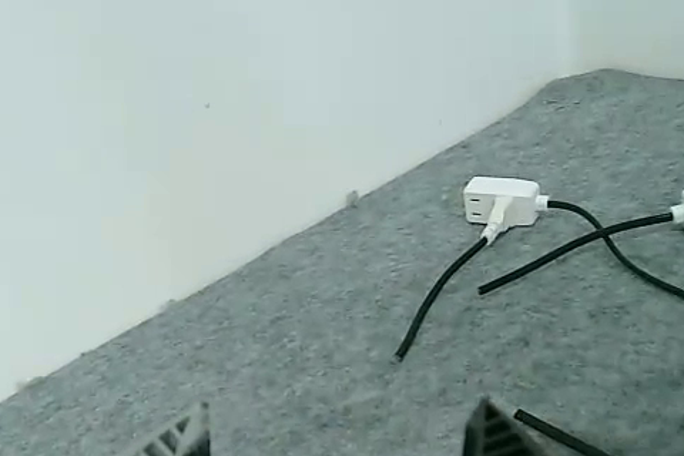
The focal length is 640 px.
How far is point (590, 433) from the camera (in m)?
0.280
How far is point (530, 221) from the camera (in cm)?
43.7
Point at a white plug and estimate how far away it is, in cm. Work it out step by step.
Location: (500, 204)
Edges: (466, 217), (537, 185)
Apparent size = sqrt((537 - 466)^2 + (217 - 185)^2) = 78 px
Actual size ≈ 5.2 cm
Distance = focal length * actual size / apparent size = 640 * 5.2 / 78 = 42.7 cm
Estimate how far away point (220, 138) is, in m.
0.477
